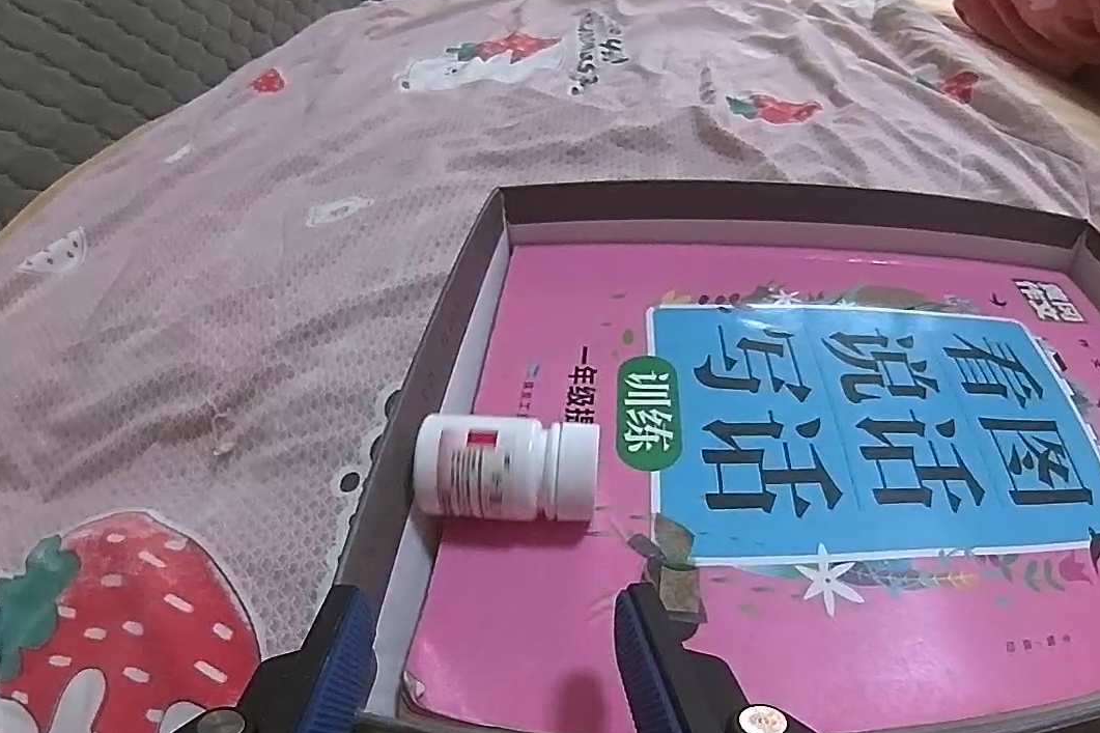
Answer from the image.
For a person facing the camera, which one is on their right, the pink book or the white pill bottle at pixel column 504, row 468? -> the white pill bottle
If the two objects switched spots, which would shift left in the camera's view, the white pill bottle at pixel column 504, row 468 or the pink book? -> the pink book
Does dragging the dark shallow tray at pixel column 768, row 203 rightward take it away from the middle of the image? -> yes
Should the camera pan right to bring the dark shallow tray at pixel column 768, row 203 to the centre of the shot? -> yes
